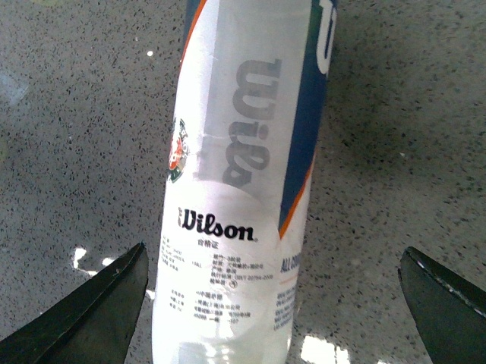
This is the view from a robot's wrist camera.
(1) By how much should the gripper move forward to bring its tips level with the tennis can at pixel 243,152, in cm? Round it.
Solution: 4cm
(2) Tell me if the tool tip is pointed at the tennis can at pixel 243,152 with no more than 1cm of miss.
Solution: No
